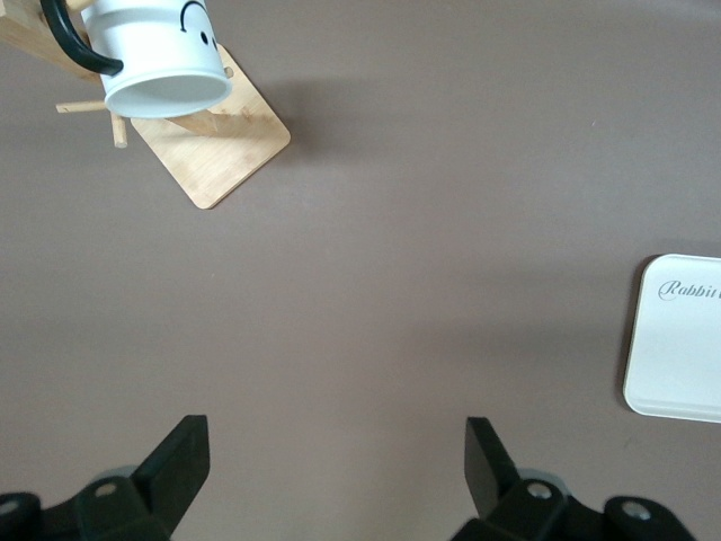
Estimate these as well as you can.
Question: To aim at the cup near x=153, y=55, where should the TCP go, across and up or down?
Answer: To face the cup near x=153, y=55 head-on, the hand should translate 13 cm left and 20 cm up.

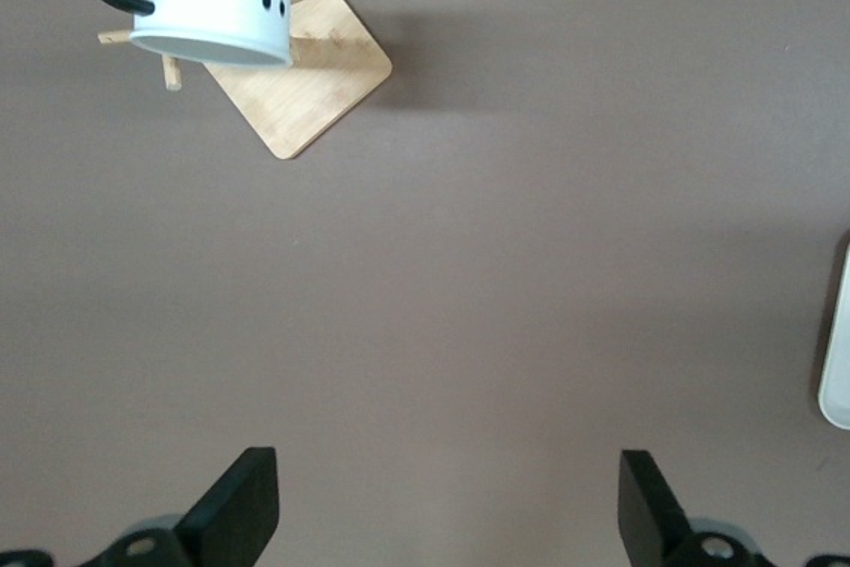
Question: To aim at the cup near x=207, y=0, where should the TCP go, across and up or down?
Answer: To face the cup near x=207, y=0 head-on, the hand should translate 14 cm left and 19 cm up.

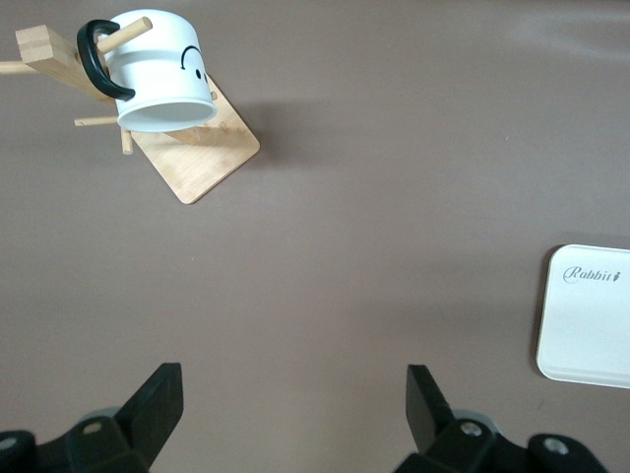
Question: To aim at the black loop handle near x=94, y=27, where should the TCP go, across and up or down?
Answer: To face the black loop handle near x=94, y=27 head-on, the hand should translate 17 cm left and 22 cm up.

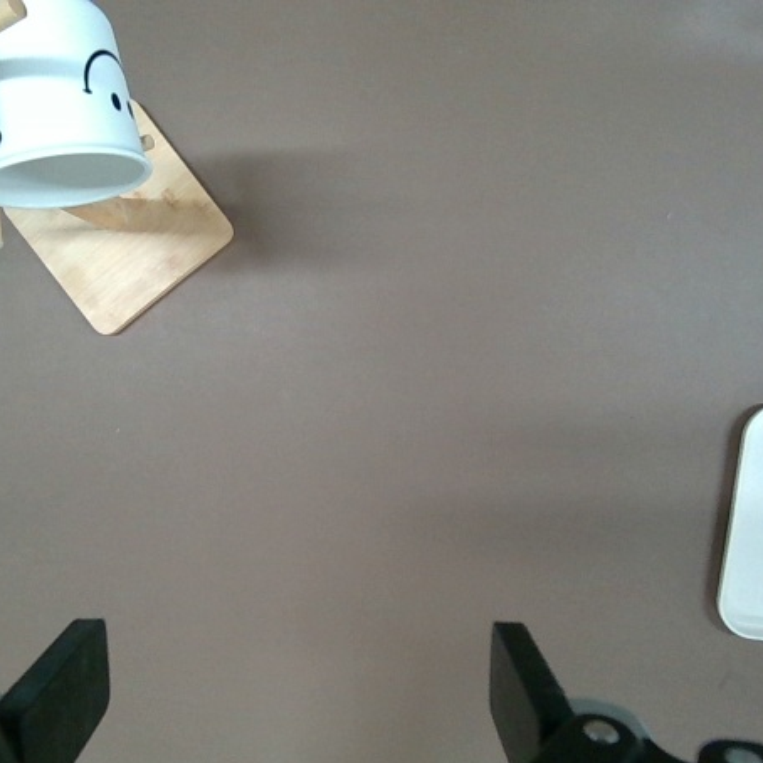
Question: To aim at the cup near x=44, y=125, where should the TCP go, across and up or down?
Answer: To face the cup near x=44, y=125 head-on, the hand should translate 13 cm left and 18 cm up.

